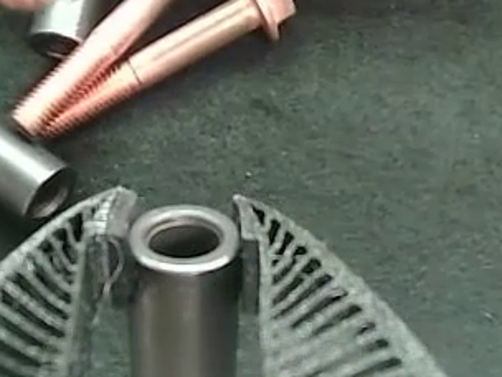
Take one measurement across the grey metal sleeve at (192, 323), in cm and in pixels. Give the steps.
Physical size ~ 1.7 cm
Endpoints: (129, 323), (236, 323)
Apparent size = 236 - 129 = 107 px
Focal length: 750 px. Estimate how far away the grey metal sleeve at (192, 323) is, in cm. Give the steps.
Distance from the camera = focal length * physical size / apparent size = 750 * 1.7 / 107 = 11.9 cm
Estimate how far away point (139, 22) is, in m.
0.218
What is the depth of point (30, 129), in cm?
20.9
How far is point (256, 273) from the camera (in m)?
0.115
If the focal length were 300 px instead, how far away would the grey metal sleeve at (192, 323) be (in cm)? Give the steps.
Distance from the camera = focal length * physical size / apparent size = 300 * 1.7 / 107 = 4.8 cm
